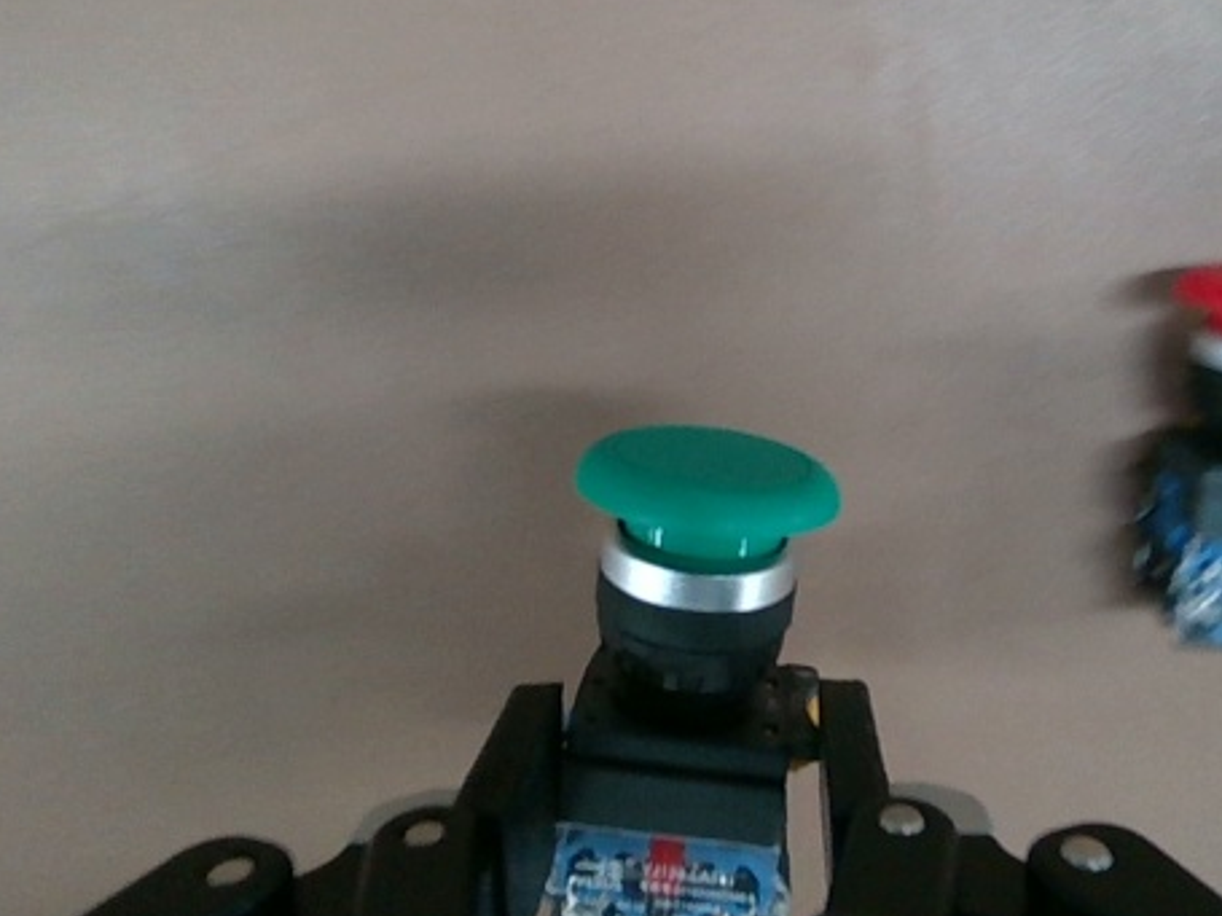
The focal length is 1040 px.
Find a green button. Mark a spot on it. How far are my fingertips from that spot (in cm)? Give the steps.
Where the fingertips would meet: pixel (687, 737), depth ≈ 16.4 cm
Green button: pixel (710, 495), depth ≈ 14.9 cm
Forward = object depth - fingertip depth = 14.9 - 16.4 = -1.5 cm
Right of the fingertips ≈ 0.4 cm
Down from the fingertips ≈ -4.0 cm
Total distance = √(forward² + right² + down²) = √((-1.5)² + 0.4² + (-4.0)²) = 4.3 cm
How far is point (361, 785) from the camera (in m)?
0.26
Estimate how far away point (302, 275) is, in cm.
23.5
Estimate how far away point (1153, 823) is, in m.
0.26
